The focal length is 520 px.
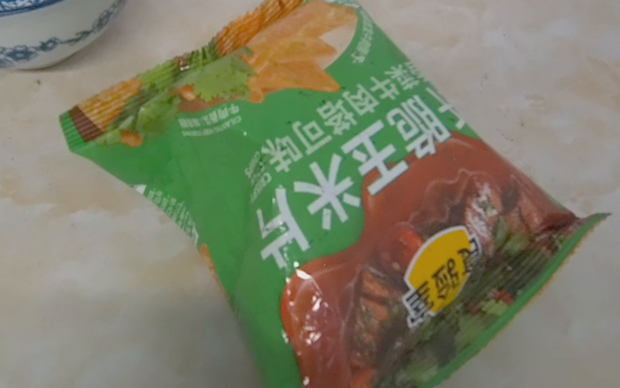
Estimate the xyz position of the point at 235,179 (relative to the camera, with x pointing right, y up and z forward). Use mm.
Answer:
(-21, 4, 143)

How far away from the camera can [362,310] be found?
0.455ft

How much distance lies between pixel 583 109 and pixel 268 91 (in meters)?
0.166

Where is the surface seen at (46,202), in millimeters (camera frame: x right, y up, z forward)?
(-98, -3, 181)

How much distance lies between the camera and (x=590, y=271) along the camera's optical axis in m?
0.208

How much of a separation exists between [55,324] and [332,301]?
92 mm

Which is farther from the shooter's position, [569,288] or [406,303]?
[569,288]

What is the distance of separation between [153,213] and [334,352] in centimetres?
8.6

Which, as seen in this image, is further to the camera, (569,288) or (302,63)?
(569,288)

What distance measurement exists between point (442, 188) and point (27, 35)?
15.0 cm

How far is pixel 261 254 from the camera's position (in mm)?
137

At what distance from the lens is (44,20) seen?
171 mm

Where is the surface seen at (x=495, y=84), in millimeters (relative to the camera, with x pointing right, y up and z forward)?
(81, 47, 251)

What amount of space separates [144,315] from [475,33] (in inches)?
7.89

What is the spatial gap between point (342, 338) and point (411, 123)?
0.060 metres

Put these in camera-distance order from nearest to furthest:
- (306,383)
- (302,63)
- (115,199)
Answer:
(306,383), (302,63), (115,199)

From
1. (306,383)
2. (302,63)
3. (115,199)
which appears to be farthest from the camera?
(115,199)

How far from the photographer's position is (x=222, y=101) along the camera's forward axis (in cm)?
14.5

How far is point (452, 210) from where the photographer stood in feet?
0.504

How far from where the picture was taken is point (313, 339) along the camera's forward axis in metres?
0.134

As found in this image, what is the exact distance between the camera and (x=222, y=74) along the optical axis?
0.149 metres

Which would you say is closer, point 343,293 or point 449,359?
point 343,293

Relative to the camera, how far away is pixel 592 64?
0.878 feet
